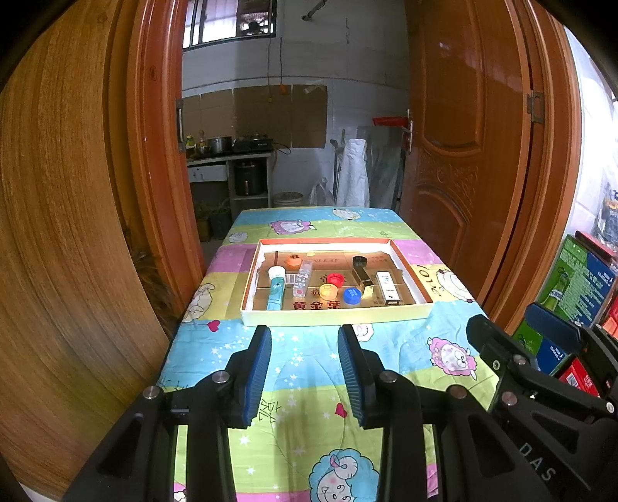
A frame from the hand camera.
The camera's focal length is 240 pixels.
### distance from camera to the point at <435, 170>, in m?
0.886

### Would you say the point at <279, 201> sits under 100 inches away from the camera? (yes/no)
Yes.

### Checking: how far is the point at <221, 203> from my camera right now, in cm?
191.1

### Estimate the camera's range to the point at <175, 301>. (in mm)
358

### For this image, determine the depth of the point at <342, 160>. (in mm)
1616

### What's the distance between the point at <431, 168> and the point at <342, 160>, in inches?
32.8

